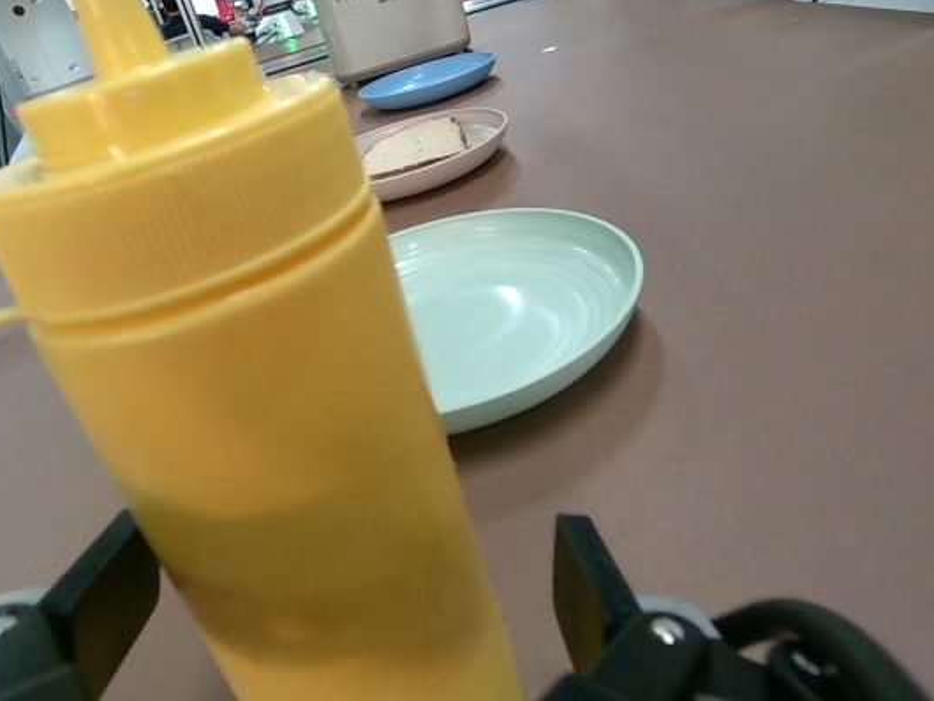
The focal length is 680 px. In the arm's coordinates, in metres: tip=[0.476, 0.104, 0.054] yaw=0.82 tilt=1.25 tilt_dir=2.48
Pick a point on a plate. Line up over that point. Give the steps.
Plate: pixel (522, 295)
Spot straight below the gripper: (431, 684)
Error right in the image ≈ 0.060 m
Error up in the image ≈ 0.200 m
Image right, in the arm's axes = (cos(yaw), sin(yaw)) = (cos(0.82), sin(0.82)) = (0.682, 0.731)
Image up, in the arm's axes = (-sin(yaw), cos(yaw)) = (-0.731, 0.682)
Move = error right × image right + error up × image up = 0.060 × (0.682, 0.731) + 0.200 × (-0.731, 0.682) = (-0.105, 0.180) m
Goal = tip + move = (0.476, 0.104) + (-0.105, 0.180) = (0.371, 0.284) m
Length of the move = √((-0.105)² + 0.180²) = 0.208 m
Lined up before moving (within 0.02 m)? 0.208 ≥ 0.02, so no
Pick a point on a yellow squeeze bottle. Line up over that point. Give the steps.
Yellow squeeze bottle: pixel (189, 242)
Spot straight below the gripper: (431, 684)
Error right in the image ≈ 0.008 m, after correcting for the viewing angle (in raw pixels, the point is left of the landing spot)
Error up in the image ≈ -0.041 m, after correcting for the viewing angle (in raw pixels, the point is above the landing spot)
Image right, in the arm's axes = (cos(yaw), sin(yaw)) = (cos(0.82), sin(0.82)) = (0.682, 0.731)
Image up, in the arm's axes = (-sin(yaw), cos(yaw)) = (-0.731, 0.682)
Move = error right × image right + error up × image up = 0.008 × (0.682, 0.731) + (-0.041) × (-0.731, 0.682) = (0.035, -0.022) m
Goal = tip + move = (0.476, 0.104) + (0.035, -0.022) = (0.511, 0.082) m
Length of the move = √(0.035² + (-0.022)²) = 0.041 m
Lined up before moving (within 0.02 m)? 0.041 ≥ 0.02, so no
